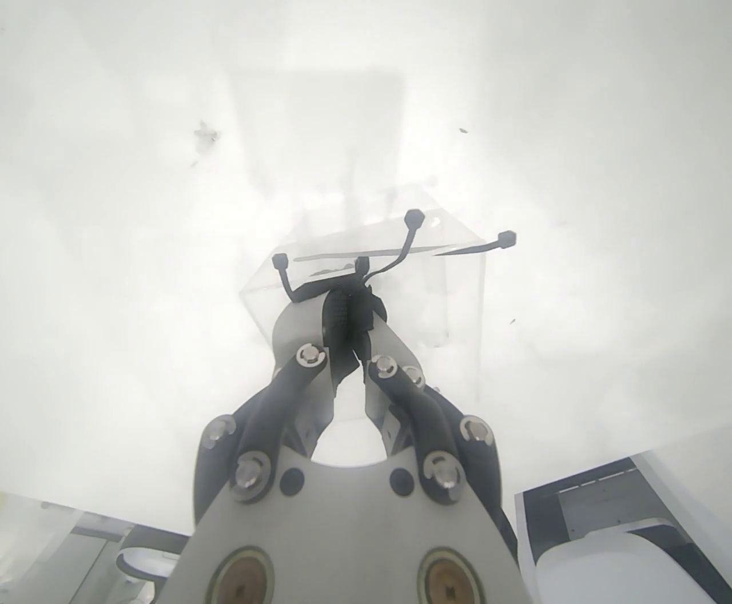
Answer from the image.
In the comparison between the spot at (281, 465) and the spot at (168, 302), the closer to the camera is the spot at (281, 465).
The direct distance between the spot at (511, 295) and the spot at (168, 302) works out to 8.1 inches.
The distance separating the spot at (377, 151) and the spot at (281, 465) is roughly 4.7 inches.
Measured from the camera, the spot at (487, 305) is 6.0 inches away.
